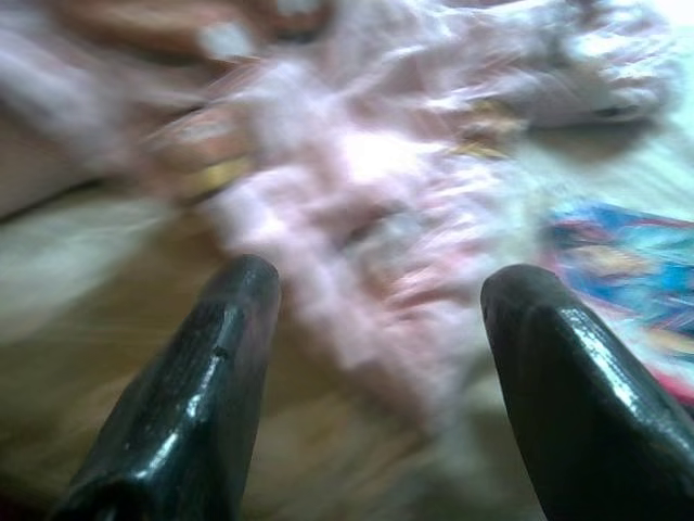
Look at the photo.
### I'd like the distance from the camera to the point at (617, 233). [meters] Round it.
0.32

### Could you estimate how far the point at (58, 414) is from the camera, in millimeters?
265

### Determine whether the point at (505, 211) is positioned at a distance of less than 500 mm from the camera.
yes

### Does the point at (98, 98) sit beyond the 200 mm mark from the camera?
yes

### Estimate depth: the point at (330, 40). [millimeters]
389

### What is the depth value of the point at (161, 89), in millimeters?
313

